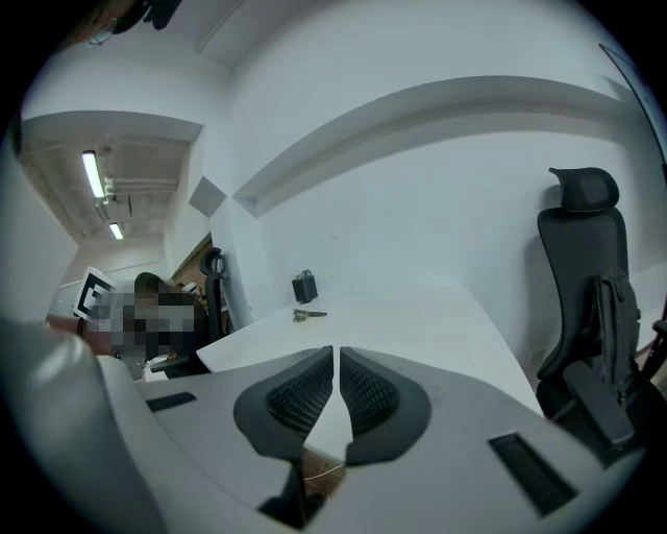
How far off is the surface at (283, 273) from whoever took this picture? 41.3 in
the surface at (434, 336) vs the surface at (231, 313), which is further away the surface at (231, 313)
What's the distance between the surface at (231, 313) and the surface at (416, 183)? 61.9 in
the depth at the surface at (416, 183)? 23.3 in
